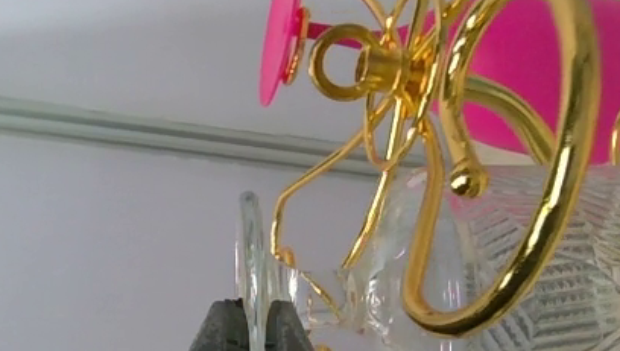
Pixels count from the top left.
The distance from the camera to the spot at (49, 306) is 66.7cm.
From the camera's viewpoint, the farther of the spot at (225, 324) and the spot at (173, 192) is the spot at (173, 192).
The photo places the spot at (303, 252) at a depth of 77.9cm.
The distance of the spot at (225, 324) from the spot at (164, 262) is about 62.5cm.
The camera's distance to the spot at (266, 169) comes out to 82.1cm.
The spot at (148, 290) appears at a camera distance of 70.4cm.
The spot at (164, 262) lies at roughly 72.5cm from the camera.
